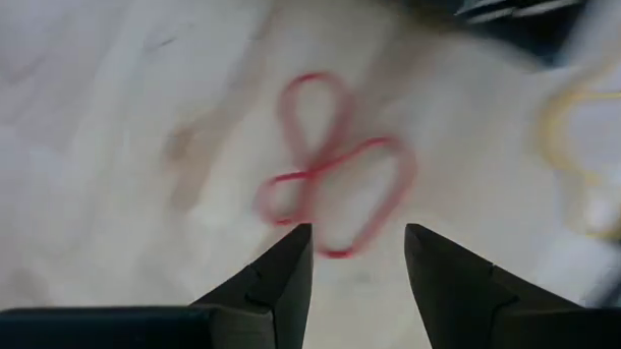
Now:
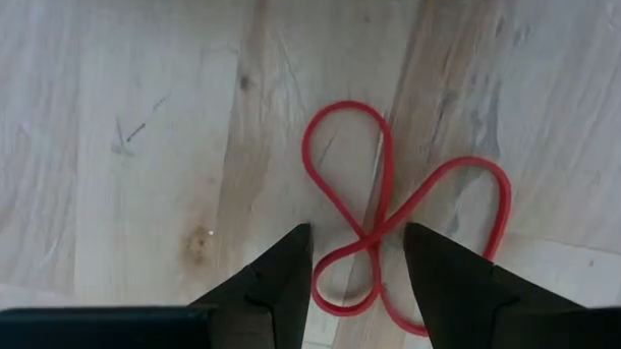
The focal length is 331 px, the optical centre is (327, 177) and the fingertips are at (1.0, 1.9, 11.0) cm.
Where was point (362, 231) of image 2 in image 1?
[309, 165]
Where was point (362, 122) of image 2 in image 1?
[328, 92]
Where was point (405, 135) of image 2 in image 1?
[354, 111]
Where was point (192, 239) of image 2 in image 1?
[180, 138]
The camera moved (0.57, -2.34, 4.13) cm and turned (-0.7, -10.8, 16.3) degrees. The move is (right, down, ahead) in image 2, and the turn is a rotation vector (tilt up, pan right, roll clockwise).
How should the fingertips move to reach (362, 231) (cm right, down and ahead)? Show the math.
Match in image 1: (309, 165)
Lens distortion: small
Corrected for the turn = (309, 165) rotated by (0.7, 10.8, -16.3) degrees = (368, 158)
Parallax in y = 158 - 231 = -73 px
Pixels from centre = 158 - 177 = -19 px
Depth = (focal length * move down - pixels from centre * move ahead) / parallax = (331 * (-2.34) - (-19) * 4.13) / (-73) = (-774.54 - (-78.47)) / (-73) = -696.07 / (-73) = 9.5 cm
Right of the camera = (x - centre x) * depth / focal length = (362 - 327) * 9.5 / 331 = 1.0 cm
Down from the camera = (y - centre y) * depth / focal length = (231 - 177) * 9.5 / 331 = 1.5 cm
From the fingertips = (right, down, depth) - fingertips = (1.0, 1.5, 9.5) - (1.0, 1.9, 11.0) = (0.0, -0.4, -1.5) cm
Between the fingers? yes
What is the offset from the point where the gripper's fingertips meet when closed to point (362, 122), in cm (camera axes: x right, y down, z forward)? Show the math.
Match in image 1: (328, 92)
Lens distortion: small
Corrected for the turn = (328, 92) rotated by (0.7, 10.8, -16.3) degrees = (365, 81)
Parallax in y = 81 - 122 = -41 px
Pixels from centre = 81 - 177 = -96 px
Depth = (focal length * move down - pixels from centre * move ahead) / parallax = (331 * (-2.34) - (-96) * 4.13) / (-41) = (-774.54 - (-396.48)) / (-41) = -378.06 / (-41) = 9.2 cm
Right of the camera = (x - centre x) * depth / focal length = (362 - 327) * 9.2 / 331 = 1.0 cm
Down from the camera = (y - centre y) * depth / focal length = (122 - 177) * 9.2 / 331 = -1.5 cm
From the fingertips = (right, down, depth) - fingertips = (1.0, -1.5, 9.2) - (1.0, 1.9, 11.0) = (0.0, -3.4, -1.8) cm
Between the fingers? no
